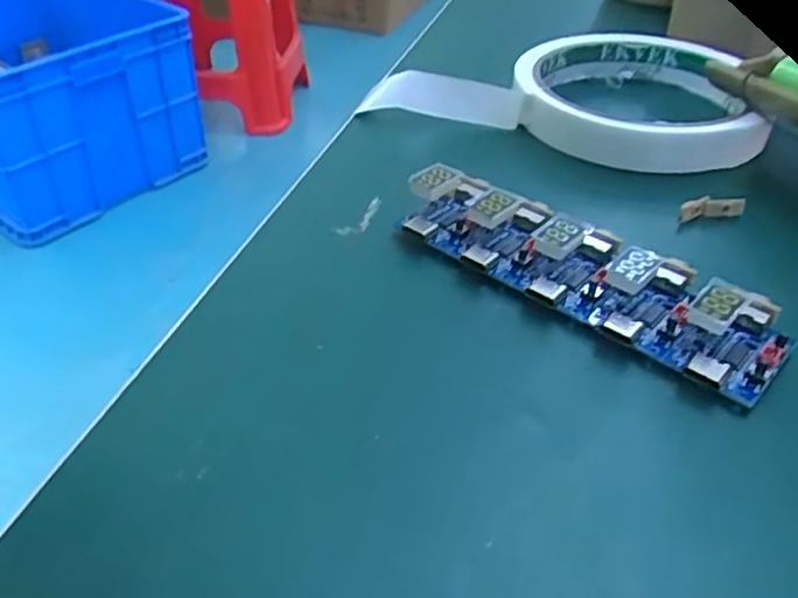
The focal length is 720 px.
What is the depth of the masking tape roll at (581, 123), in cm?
28.9
